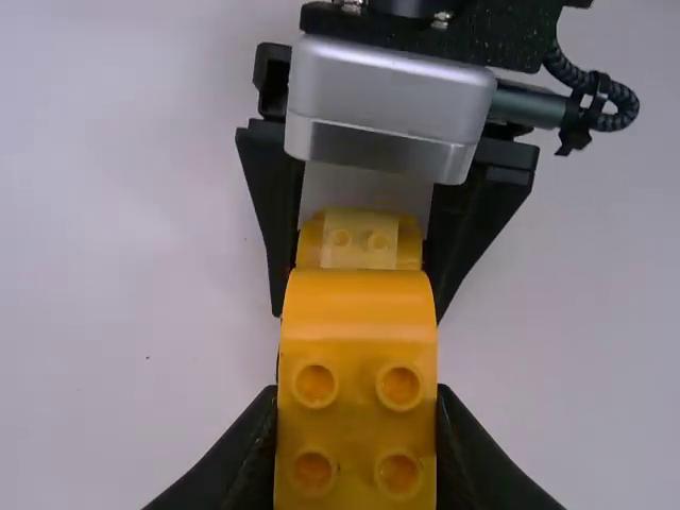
Q1. Tell me how far into the scene point x=77, y=383 sits, measured from the camera. Measure in m.
A1. 0.197 metres, roughly.

Q2. How much further from the camera does point x=625, y=405 appear to be than point x=473, y=187? Measure in m.
A2. It's 0.038 metres deeper.

Q3. Camera-to-smooth yellow block at x=357, y=355 range? Measure in m.
A3. It's 0.085 metres away.

Q4. Relative to point x=372, y=370, how far back does point x=488, y=311 sit? Measure in m.
A4. The gap is 0.121 metres.

